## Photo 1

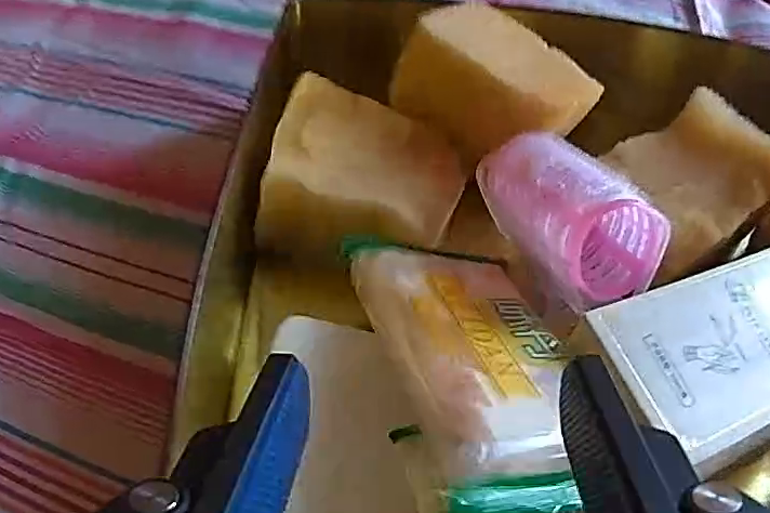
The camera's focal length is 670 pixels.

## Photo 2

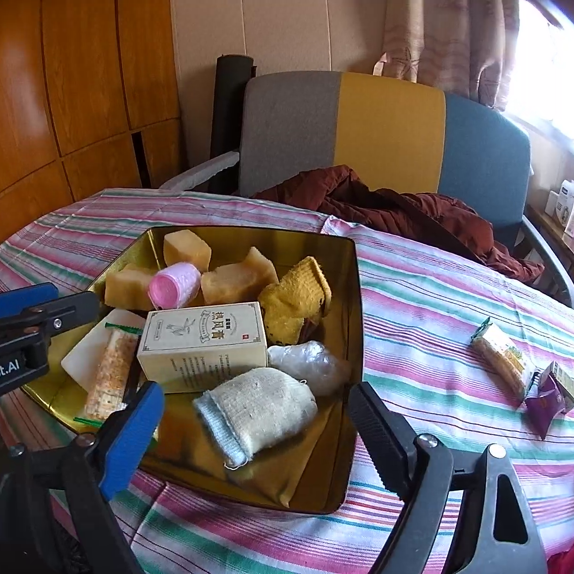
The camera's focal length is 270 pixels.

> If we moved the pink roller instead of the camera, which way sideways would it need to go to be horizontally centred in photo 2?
right
